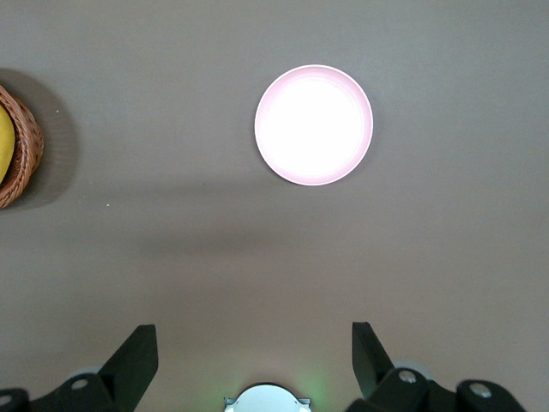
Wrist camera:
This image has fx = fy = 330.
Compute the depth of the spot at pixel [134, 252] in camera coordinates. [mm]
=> 644
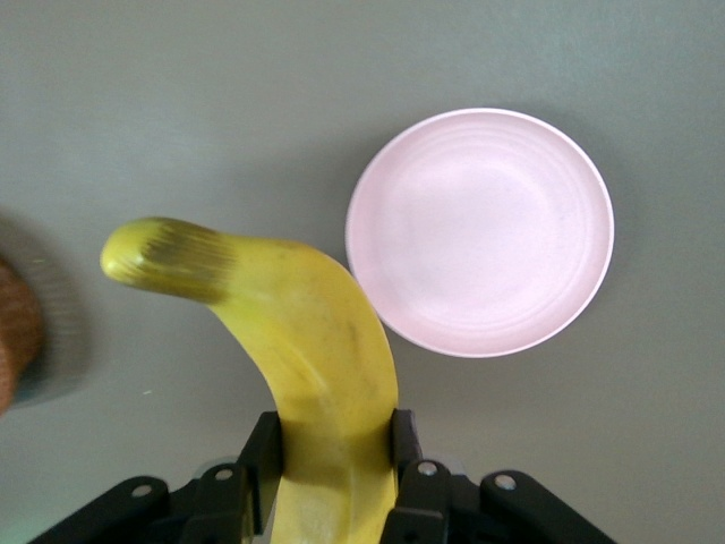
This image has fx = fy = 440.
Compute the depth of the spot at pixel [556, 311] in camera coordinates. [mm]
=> 344
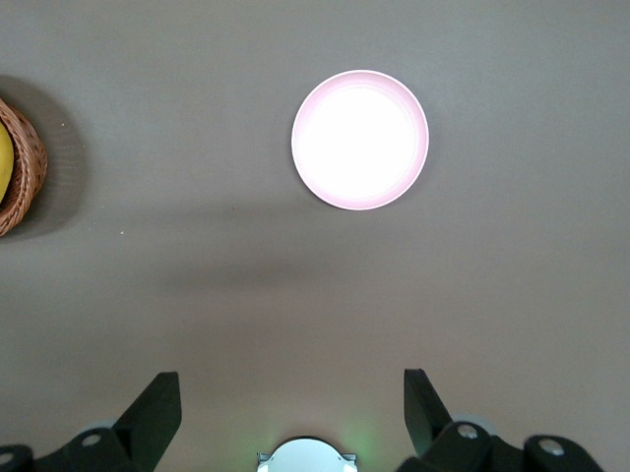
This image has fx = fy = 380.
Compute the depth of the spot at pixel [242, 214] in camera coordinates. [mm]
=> 604
